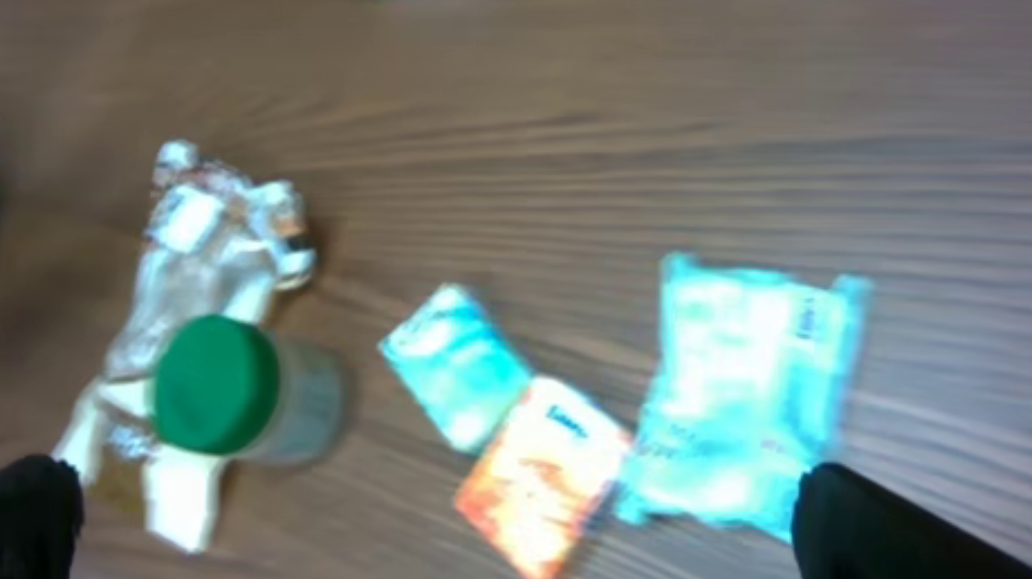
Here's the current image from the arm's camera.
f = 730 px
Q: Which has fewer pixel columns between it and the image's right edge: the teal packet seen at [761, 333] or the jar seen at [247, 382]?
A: the teal packet
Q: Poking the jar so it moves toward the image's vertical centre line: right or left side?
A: left
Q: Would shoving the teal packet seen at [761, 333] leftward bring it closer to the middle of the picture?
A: yes
